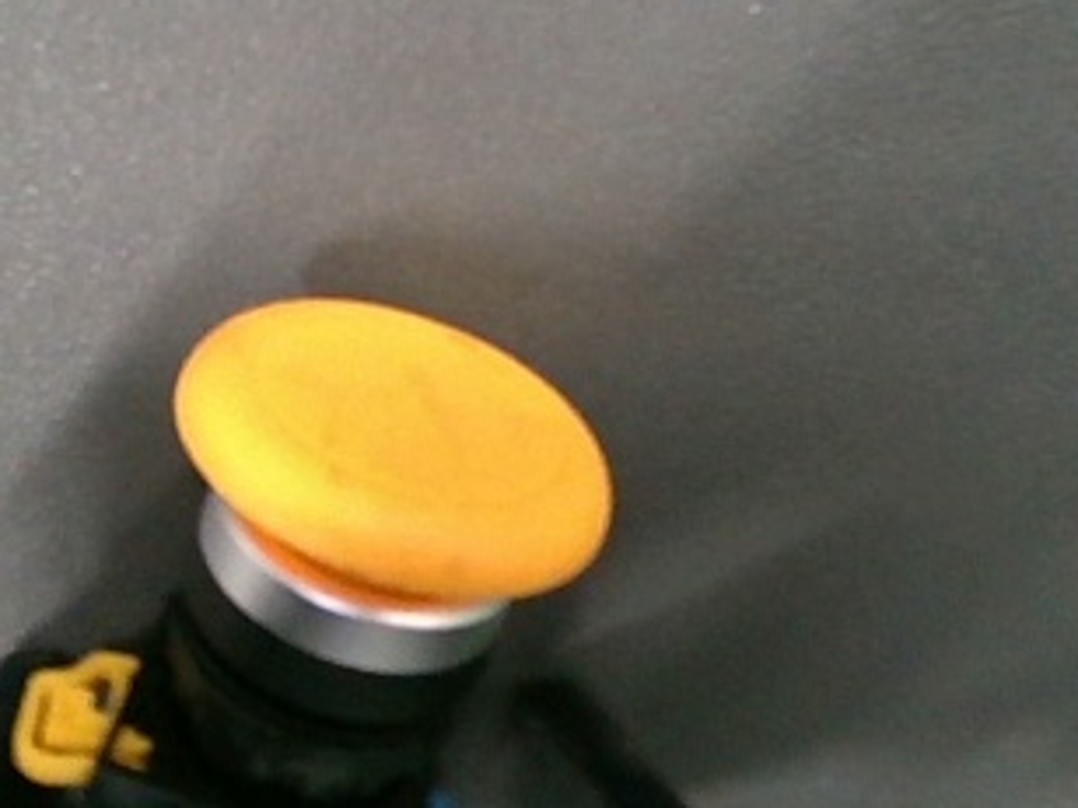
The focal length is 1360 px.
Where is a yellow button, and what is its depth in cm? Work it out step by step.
Position in the image: (383, 442)
Opposite edges: (178, 380), (607, 522)
Apparent size = sqrt((607 - 178)**2 + (522 - 380)**2) = 452 px
Physical size ~ 3.7 cm
Depth = focal length * physical size / apparent size = 1360 * 3.7 / 452 = 11.1 cm
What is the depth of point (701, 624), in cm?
14.1
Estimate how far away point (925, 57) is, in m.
0.12
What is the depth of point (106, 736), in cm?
12.2
